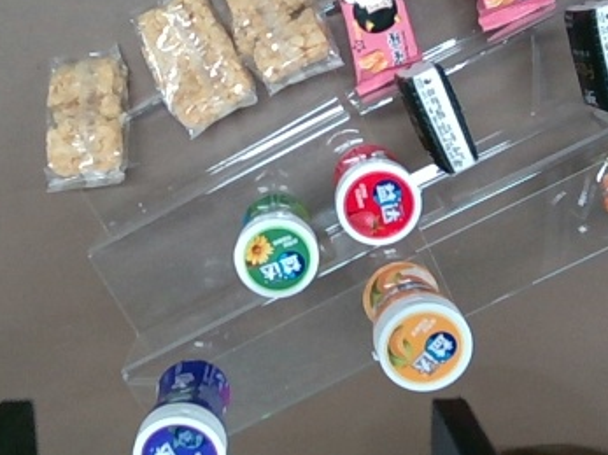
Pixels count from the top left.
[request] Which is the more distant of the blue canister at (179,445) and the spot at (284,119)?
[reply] the spot at (284,119)
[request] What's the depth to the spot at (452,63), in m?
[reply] 0.578m
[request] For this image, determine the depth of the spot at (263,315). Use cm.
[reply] 63.4cm
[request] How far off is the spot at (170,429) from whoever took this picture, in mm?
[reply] 403mm
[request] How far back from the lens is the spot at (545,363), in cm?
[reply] 65.5cm
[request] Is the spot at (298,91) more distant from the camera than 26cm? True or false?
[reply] true
